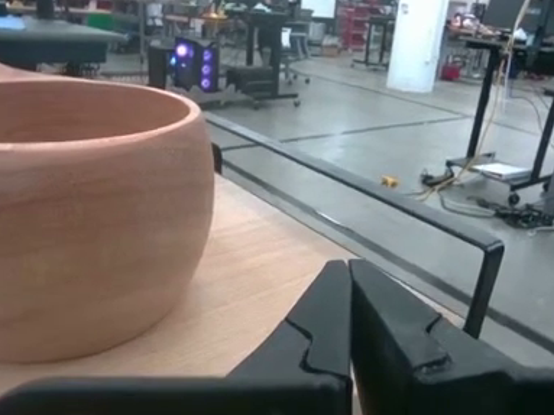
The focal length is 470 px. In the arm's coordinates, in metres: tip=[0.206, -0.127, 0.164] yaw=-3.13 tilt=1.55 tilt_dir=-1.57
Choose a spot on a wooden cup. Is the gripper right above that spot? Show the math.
Wooden cup: pixel (29, 208)
Spot straight below the gripper: (315, 407)
Gap right in the image ≈ -0.070 m
Gap up in the image ≈ -0.001 m
Image right, in the arm's axes = (cos(yaw), sin(yaw)) = (cos(-3.13), sin(-3.13)) = (-1.000, -0.012)
Image up, in the arm's axes = (-sin(yaw), cos(yaw)) = (0.012, -1.000)
Move = gap right × image right + gap up × image up = -0.070 × (-1.000, -0.012) + (-0.001) × (0.012, -1.000) = (0.070, 0.002) m
Goal = tip + move = (0.206, -0.127) + (0.070, 0.002) = (0.276, -0.125) m
Distance to move = √(0.070² + 0.002²) = 0.070 m
Lined up (within 0.02 m)? 0.070 ≥ 0.02, so no
